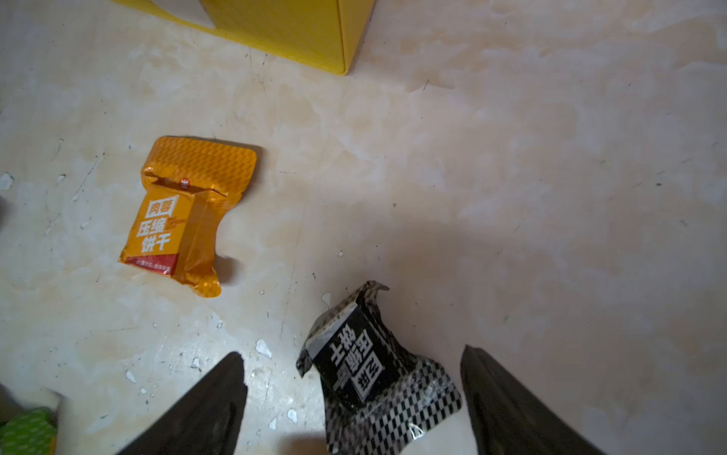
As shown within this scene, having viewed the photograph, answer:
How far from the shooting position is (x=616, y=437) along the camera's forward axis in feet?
0.41

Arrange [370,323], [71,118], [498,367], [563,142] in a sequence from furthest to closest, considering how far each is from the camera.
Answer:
[71,118] > [563,142] > [370,323] > [498,367]

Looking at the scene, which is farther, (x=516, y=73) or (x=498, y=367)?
(x=516, y=73)

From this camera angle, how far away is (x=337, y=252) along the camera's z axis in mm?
146

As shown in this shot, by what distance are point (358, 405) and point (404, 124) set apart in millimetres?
141

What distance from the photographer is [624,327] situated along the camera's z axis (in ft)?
0.43

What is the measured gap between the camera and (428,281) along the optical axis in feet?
0.46

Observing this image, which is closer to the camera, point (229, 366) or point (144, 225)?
point (229, 366)

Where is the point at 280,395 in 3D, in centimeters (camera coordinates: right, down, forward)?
(-4.1, 9.0, 13.9)

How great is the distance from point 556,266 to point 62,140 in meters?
0.31

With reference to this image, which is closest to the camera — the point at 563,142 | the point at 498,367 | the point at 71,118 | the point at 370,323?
the point at 498,367

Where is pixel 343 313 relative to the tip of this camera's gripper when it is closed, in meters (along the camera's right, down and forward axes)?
(-0.006, -0.008, 0.027)

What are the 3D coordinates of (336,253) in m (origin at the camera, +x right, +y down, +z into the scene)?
(-0.010, 0.018, 0.146)

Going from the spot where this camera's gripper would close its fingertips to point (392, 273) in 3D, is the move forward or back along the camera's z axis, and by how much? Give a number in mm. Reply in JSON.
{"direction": "forward", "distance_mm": 48}

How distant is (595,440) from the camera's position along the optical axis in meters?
0.13

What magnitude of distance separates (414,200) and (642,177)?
0.12 m

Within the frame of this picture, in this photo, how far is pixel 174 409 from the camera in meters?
0.07

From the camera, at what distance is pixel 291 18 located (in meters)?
0.13

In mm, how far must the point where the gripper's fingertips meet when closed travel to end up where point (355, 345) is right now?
26

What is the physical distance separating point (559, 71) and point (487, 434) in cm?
17.9

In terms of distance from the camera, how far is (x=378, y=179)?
0.491ft

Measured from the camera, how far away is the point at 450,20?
159 mm

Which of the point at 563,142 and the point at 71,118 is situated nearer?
the point at 563,142

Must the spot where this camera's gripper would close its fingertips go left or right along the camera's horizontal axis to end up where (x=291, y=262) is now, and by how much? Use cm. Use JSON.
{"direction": "left", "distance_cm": 3.7}

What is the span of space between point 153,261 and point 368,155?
12.6 cm

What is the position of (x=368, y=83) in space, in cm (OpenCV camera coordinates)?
(0.8, -7.7, 15.7)
